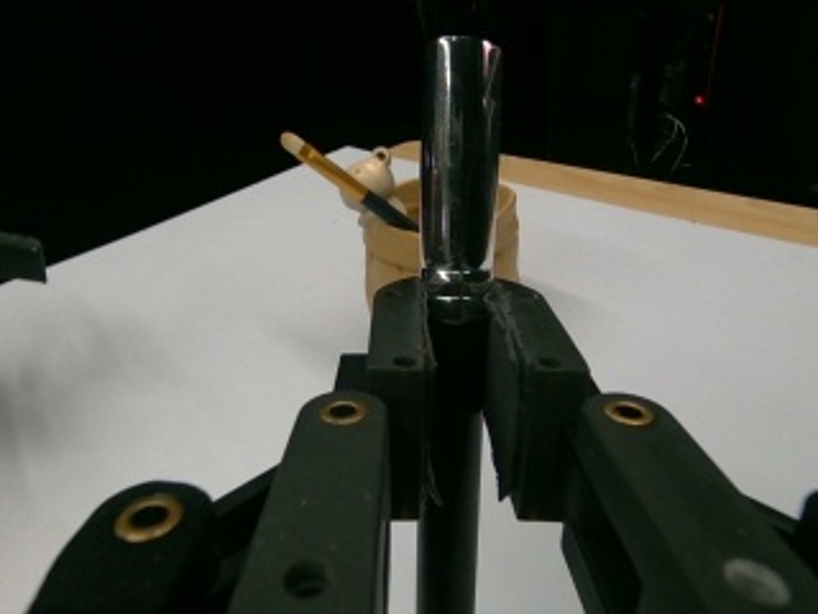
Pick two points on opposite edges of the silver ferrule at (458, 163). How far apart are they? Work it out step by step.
True size ≈ 4.1 cm
Edge pixels: (453, 310), (464, 37)
Size in the image = sqrt((464 - 453)^2 + (310 - 37)^2) = 273 px
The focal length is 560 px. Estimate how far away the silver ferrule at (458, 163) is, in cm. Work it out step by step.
Distance from the camera = focal length * true size / size in the image = 560 * 4.1 / 273 = 8.4 cm
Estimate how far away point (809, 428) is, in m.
0.220
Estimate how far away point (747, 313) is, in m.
0.285
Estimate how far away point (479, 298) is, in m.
0.090
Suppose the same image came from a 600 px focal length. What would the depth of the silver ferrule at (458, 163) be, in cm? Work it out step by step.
Distance from the camera = focal length * true size / size in the image = 600 * 4.1 / 273 = 9.0 cm
